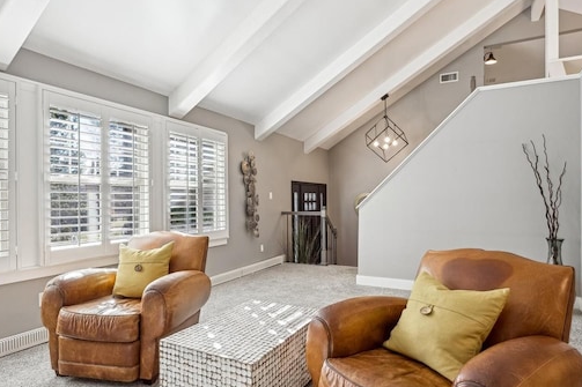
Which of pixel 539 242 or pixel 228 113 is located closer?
pixel 539 242

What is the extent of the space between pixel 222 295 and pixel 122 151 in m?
1.97

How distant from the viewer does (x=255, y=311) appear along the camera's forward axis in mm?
2509

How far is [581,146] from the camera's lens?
12.8ft

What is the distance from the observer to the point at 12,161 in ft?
9.35

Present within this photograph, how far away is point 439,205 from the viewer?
458 centimetres

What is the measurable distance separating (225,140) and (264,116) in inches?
34.4

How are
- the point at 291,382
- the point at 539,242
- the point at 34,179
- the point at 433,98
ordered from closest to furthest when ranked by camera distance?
the point at 291,382
the point at 34,179
the point at 539,242
the point at 433,98

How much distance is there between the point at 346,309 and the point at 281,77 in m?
3.89

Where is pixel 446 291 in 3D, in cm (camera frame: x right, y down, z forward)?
(69, 44, 170)

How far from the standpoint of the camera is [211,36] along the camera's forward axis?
3768 millimetres

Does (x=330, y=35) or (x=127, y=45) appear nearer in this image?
(x=127, y=45)

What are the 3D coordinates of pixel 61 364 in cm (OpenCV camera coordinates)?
(-144, 108, 234)

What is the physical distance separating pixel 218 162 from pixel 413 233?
2725mm

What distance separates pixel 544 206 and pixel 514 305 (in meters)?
3.00

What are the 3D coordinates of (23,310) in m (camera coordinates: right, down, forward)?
(-2.12, 0.93, 2.95)

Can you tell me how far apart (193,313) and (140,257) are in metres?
0.58

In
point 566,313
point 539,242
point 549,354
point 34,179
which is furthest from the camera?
point 539,242

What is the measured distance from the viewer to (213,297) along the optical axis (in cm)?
433

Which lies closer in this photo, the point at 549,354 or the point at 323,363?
the point at 549,354

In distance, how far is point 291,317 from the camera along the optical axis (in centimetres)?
238

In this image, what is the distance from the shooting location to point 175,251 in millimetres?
2971

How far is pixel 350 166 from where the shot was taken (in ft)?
27.9
